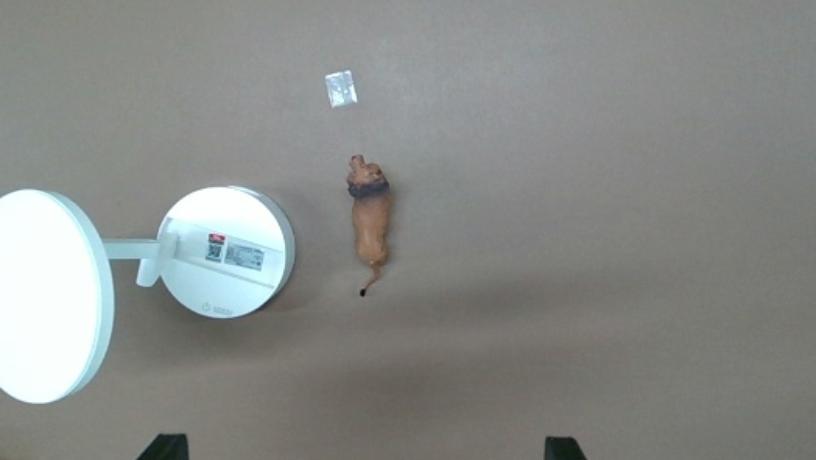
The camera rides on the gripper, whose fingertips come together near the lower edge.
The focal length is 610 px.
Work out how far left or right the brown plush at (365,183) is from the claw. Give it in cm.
Just about 2.3 cm to the left.
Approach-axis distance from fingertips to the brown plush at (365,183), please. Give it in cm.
32.6 cm in the pointing direction.
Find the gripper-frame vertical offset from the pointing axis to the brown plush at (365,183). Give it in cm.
Move 6.5 cm up.
